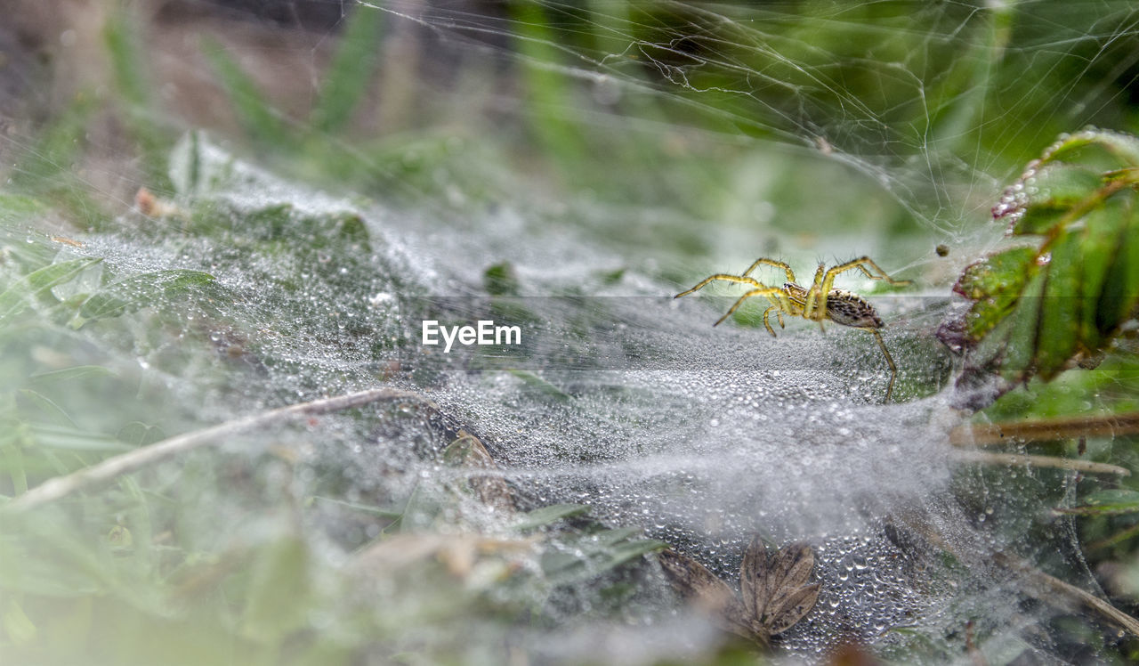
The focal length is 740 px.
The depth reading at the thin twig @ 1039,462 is 0.06 meters.
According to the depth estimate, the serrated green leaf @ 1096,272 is 0.05 meters from the camera.
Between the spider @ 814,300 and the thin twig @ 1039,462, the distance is 0.02 meters.
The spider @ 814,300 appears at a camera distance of 0.07 meters.
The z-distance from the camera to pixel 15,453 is 0.05 meters.
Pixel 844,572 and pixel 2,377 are 0.07 meters apart.
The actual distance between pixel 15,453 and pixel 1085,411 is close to 0.08 meters.
